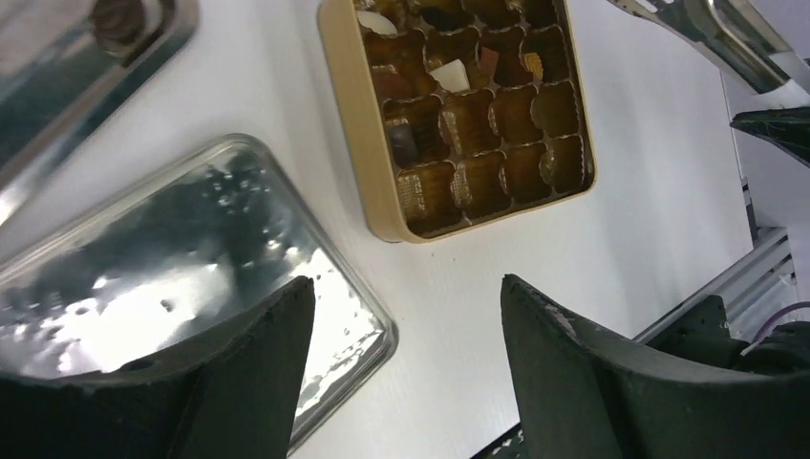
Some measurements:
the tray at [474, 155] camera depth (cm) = 28
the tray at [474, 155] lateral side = right
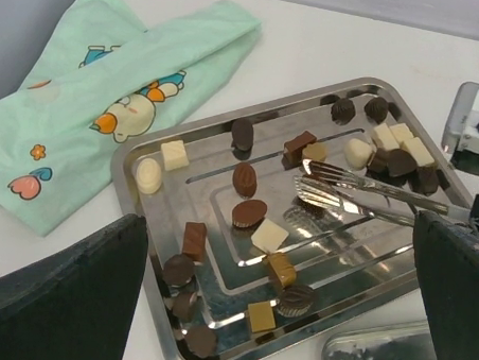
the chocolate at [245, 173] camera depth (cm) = 48
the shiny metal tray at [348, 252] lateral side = right
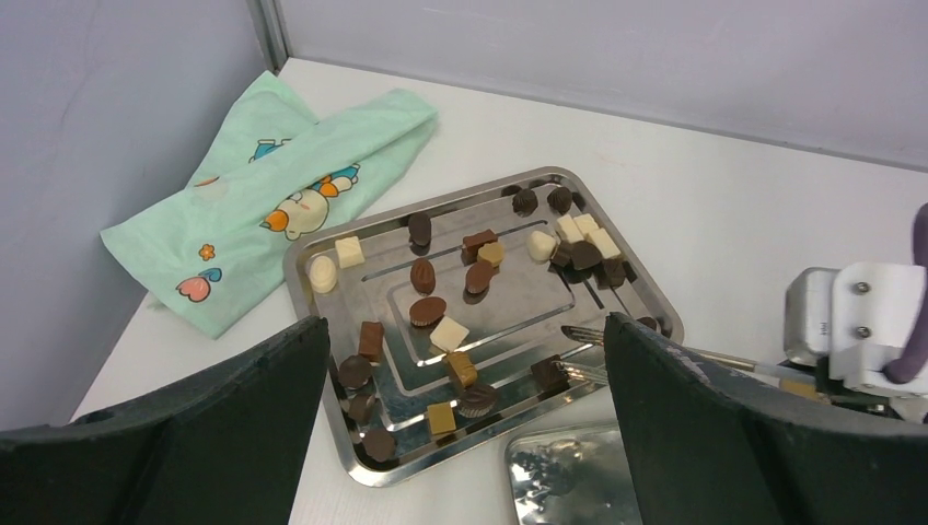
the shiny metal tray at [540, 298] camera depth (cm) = 48
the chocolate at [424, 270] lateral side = left
